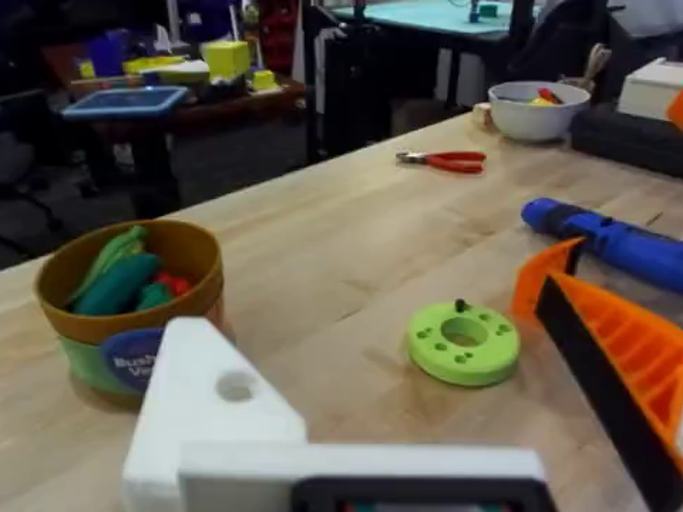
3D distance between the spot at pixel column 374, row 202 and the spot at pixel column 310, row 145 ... 2.408 m
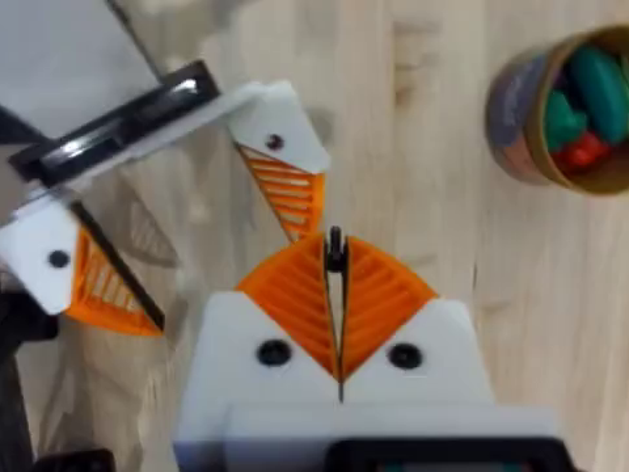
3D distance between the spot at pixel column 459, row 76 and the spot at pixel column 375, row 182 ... 0.130 m
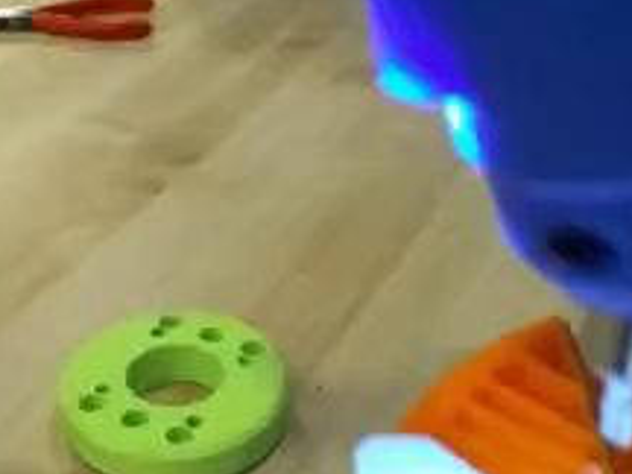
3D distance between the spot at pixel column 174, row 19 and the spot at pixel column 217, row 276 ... 0.334 m
